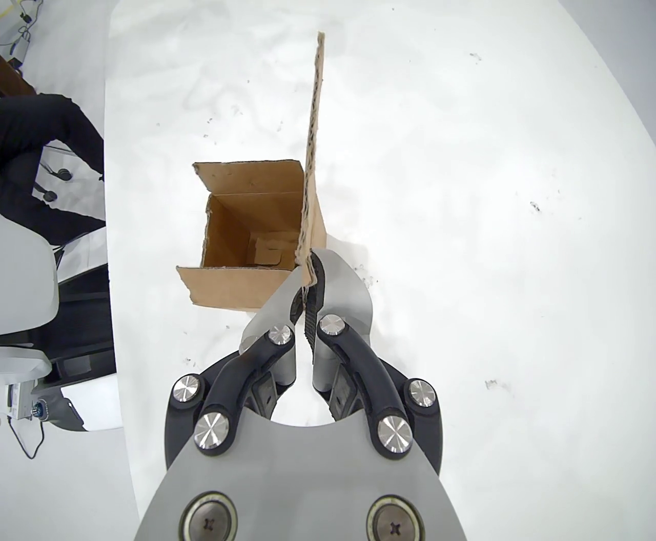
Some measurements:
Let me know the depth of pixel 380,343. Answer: 21.5 cm.
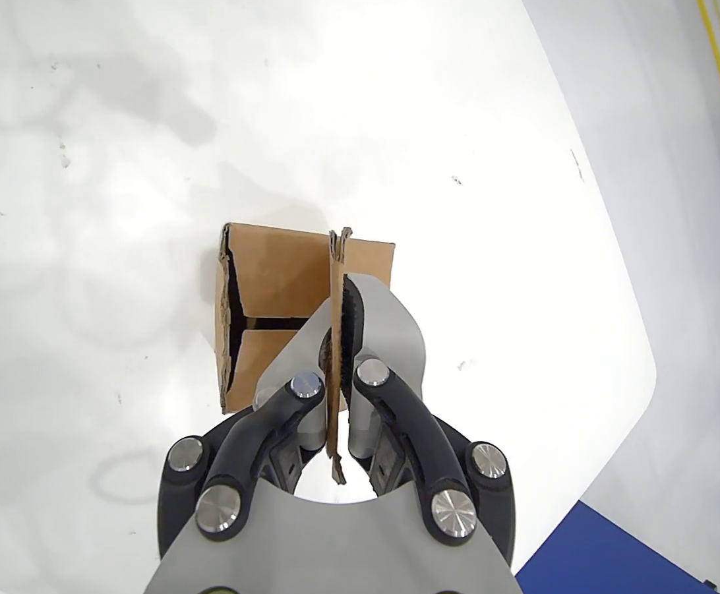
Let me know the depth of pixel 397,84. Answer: 22.8 cm.
